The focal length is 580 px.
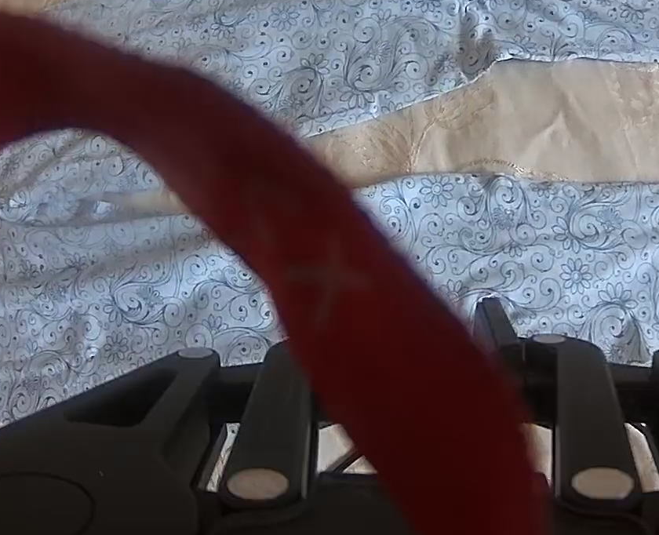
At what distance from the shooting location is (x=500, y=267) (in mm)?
341

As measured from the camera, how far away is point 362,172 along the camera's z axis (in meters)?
0.370

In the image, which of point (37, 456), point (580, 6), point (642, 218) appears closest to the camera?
point (37, 456)

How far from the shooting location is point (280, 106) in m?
0.393

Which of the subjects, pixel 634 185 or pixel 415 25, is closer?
pixel 634 185

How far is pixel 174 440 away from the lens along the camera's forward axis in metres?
0.074

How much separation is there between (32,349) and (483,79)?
0.367 meters

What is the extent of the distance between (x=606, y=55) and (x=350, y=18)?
18.8cm

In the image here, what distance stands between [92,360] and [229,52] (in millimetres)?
236

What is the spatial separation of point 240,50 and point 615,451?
0.396 metres

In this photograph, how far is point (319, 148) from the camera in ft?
1.247

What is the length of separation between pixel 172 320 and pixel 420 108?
0.697 ft

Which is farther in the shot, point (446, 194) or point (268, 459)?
point (446, 194)

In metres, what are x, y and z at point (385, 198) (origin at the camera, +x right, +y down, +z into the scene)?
(0.034, -0.042, 0.352)

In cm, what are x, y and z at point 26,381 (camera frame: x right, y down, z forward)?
(-21.6, 8.6, 37.1)

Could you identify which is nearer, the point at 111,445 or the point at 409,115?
the point at 111,445

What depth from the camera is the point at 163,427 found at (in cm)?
7.5

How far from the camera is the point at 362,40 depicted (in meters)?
0.392

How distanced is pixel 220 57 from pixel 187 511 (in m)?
0.393

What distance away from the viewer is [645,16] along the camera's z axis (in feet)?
1.169

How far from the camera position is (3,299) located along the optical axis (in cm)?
38.2

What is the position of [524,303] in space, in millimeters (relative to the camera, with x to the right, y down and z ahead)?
(115, 24, 336)

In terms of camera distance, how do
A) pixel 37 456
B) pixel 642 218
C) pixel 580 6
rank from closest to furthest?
1. pixel 37 456
2. pixel 642 218
3. pixel 580 6
